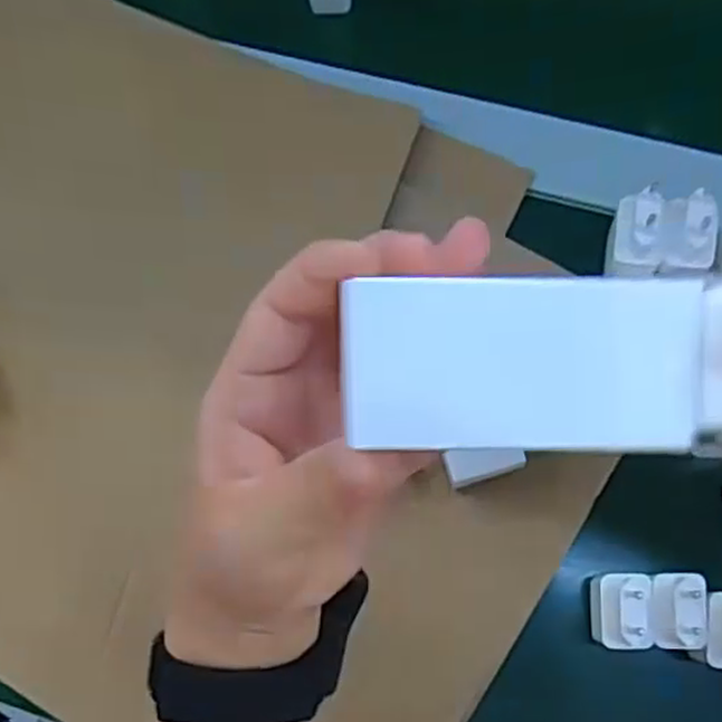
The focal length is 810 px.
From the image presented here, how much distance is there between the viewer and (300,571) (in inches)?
9.59

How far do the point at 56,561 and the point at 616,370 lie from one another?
1.824 ft

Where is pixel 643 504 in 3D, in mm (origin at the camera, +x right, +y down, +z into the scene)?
(207, 107, 579)

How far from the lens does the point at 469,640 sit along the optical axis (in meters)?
0.459

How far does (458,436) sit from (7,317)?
55.7 centimetres

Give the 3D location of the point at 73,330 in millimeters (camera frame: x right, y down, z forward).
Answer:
(-241, -21, 708)

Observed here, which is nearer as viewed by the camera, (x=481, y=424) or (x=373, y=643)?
(x=481, y=424)

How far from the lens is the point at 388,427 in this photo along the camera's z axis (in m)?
0.208

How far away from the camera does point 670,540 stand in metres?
0.561

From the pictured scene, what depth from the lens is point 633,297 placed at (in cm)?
21.1

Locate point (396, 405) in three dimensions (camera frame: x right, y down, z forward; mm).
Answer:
(9, 12, 209)

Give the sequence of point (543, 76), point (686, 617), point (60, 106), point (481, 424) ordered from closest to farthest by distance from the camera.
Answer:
point (481, 424)
point (686, 617)
point (543, 76)
point (60, 106)

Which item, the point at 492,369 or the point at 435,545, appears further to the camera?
the point at 435,545

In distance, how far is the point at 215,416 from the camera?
9.33 inches

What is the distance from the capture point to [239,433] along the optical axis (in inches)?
9.27

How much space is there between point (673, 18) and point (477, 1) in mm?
134

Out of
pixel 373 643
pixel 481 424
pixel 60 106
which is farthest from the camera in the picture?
pixel 60 106

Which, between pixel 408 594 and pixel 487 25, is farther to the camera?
pixel 487 25

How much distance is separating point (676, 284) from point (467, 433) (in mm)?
65

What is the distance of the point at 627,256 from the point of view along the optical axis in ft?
1.524

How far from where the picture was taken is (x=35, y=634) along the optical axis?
629 millimetres

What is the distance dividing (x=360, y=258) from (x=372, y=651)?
1.011 ft

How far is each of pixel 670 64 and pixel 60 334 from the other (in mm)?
508
